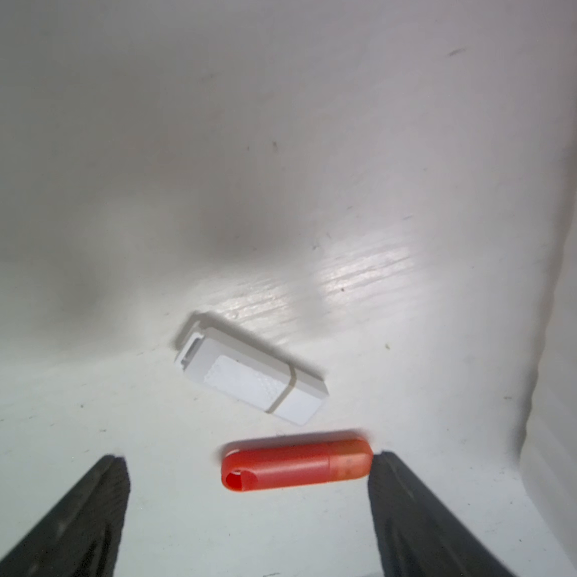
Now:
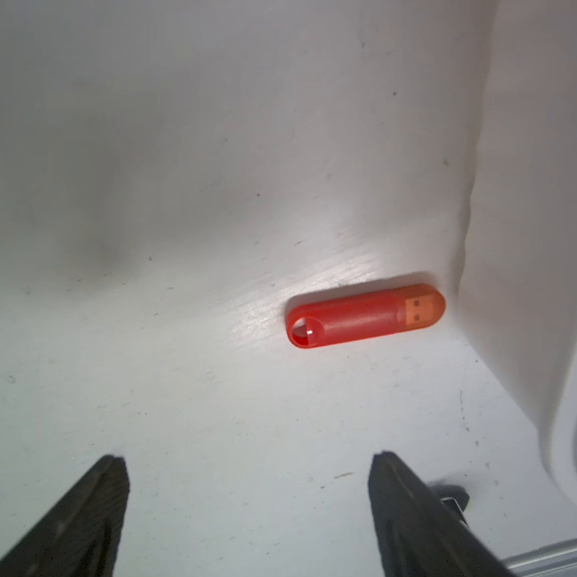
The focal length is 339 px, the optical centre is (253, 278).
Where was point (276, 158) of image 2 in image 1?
[218, 332]
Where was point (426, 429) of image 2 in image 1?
[352, 541]
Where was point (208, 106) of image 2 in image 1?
[147, 284]
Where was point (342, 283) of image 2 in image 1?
[280, 433]
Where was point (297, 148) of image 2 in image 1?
[240, 326]
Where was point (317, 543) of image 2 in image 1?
out of view
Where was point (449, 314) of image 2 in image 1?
hidden
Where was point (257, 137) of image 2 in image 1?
[199, 314]
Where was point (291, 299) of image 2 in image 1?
[228, 443]
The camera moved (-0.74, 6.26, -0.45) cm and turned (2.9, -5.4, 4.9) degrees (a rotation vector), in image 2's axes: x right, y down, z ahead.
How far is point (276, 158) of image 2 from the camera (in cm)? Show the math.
Match in image 1: (218, 332)
Lens distortion: small, but non-square pixels can throw off triangulation
Depth ~ 11.8 cm
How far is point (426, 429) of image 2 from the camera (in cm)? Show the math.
Match in image 1: (352, 541)
Lens distortion: small, but non-square pixels can throw off triangulation
Depth ~ 17.2 cm
